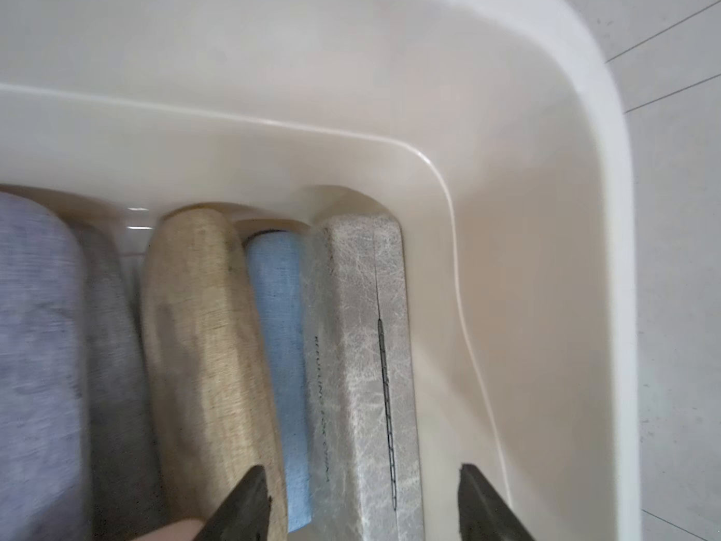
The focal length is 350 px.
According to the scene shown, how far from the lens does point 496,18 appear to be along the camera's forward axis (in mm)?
69

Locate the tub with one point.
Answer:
(548, 166)

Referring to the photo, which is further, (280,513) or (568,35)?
(280,513)

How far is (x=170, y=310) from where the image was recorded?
150 millimetres

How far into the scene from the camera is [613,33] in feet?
0.83

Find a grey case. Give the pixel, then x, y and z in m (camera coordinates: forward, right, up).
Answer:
[359,355], at (0.142, 0.000, -0.033)

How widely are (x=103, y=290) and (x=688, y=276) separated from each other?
35.2 cm

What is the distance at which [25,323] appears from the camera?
116 millimetres

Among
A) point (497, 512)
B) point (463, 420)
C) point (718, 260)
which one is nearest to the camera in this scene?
point (497, 512)

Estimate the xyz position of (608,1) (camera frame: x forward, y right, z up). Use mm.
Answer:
(254, 175, 176)

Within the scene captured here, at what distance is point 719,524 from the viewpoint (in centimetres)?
24.4

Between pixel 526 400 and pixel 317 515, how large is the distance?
5.03 inches

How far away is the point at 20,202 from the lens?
123 millimetres

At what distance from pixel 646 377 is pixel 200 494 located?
317 millimetres

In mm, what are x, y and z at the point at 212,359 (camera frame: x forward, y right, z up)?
(144, -62, -35)

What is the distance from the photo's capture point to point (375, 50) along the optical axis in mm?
71

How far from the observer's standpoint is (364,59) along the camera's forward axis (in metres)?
0.07

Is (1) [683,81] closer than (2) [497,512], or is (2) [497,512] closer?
(2) [497,512]

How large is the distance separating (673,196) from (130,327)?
34.0 cm
